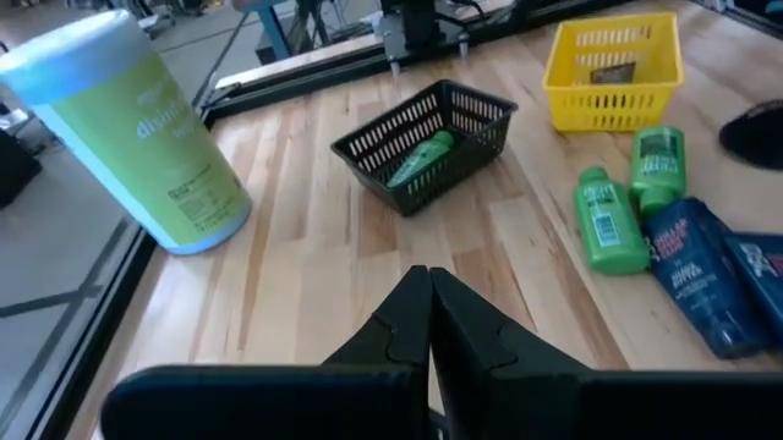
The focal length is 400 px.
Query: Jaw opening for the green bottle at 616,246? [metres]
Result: 0.039 metres
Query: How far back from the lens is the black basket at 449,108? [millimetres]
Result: 446 millimetres
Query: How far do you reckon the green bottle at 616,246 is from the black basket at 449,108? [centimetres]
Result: 24.5 centimetres
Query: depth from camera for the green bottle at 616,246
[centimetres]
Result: 27.0 centimetres
